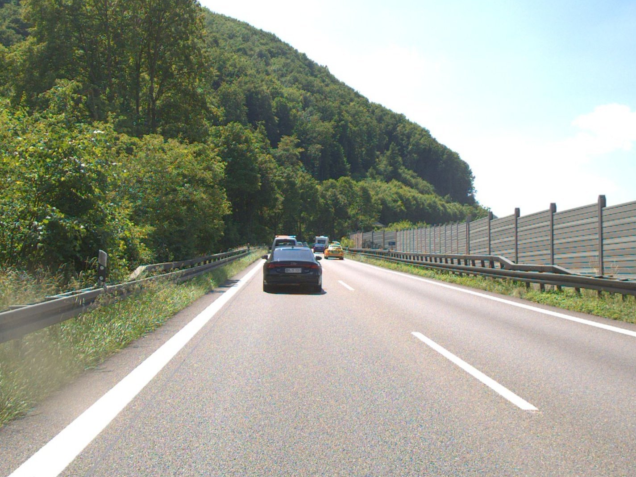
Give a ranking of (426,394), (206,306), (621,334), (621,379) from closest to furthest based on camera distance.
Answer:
(426,394) < (621,379) < (621,334) < (206,306)

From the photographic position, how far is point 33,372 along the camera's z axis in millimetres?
6780

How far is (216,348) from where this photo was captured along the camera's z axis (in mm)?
10398

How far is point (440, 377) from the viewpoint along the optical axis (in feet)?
27.6

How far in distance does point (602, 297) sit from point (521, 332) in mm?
5511

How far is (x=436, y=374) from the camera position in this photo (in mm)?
8574

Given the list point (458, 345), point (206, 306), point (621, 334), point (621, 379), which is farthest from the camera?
point (206, 306)

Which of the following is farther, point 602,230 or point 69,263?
point 602,230

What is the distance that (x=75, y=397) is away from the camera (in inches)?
276

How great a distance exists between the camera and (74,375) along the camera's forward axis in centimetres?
787

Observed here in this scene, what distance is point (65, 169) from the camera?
46.8ft

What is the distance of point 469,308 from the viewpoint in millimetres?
17841

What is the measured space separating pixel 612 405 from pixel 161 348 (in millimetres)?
6006

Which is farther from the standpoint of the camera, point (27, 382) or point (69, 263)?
point (69, 263)

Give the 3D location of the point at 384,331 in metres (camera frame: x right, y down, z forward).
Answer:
(1.18, 1.57, 12.80)

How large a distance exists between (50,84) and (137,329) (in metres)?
18.7

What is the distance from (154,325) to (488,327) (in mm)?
6177

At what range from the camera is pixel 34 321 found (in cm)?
827

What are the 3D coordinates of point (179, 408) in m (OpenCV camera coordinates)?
(-1.30, 1.52, 6.75)

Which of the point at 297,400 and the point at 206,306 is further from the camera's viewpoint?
the point at 206,306

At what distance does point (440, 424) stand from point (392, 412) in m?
0.53

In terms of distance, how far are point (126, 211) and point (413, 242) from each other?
177 ft

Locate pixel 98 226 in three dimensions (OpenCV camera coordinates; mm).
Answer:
(-4460, -231, 14519)
